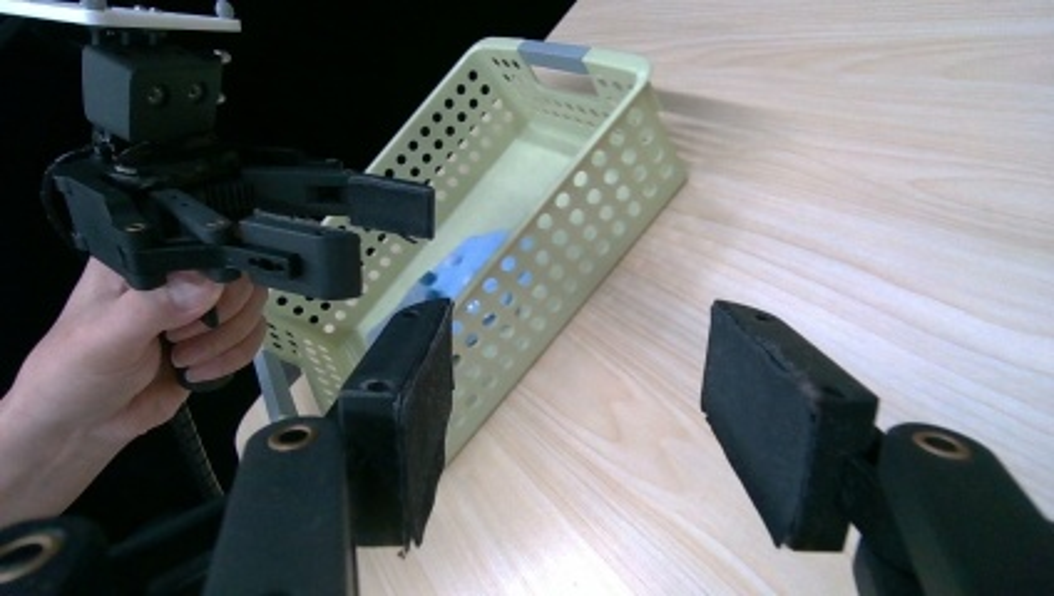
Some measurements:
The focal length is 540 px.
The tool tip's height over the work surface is 0.17 m.
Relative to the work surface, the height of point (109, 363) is 0.18 m.
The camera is 0.25 m above the work surface.
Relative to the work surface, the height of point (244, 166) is 0.19 m.
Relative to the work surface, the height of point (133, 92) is 0.24 m.
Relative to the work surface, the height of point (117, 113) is 0.24 m.
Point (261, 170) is 0.19 m above the work surface.
